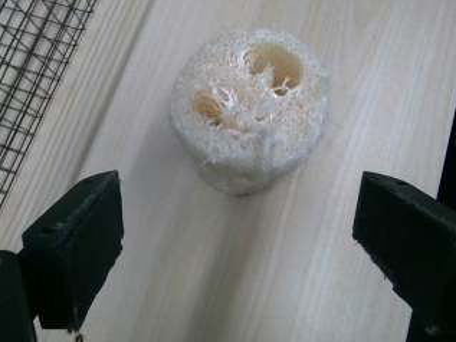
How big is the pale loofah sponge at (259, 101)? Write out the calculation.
True span ≈ 5.8 cm
Opposite edges: (186, 145), (320, 65)
Span in pixels = √((320 − 186)² + (145 − 65)²) = 156 px
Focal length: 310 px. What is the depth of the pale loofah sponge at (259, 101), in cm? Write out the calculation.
Depth = focal length × true span ÷ span in pixels = 310 × 5.8 ÷ 156 = 11.5 cm
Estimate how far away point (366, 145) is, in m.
0.191
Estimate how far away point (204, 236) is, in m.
0.184
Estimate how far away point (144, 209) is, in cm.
18.8
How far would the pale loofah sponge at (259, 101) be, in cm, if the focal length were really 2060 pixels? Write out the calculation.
Depth = focal length × true span ÷ span in pixels = 2060 × 5.8 ÷ 156 = 76.6 cm
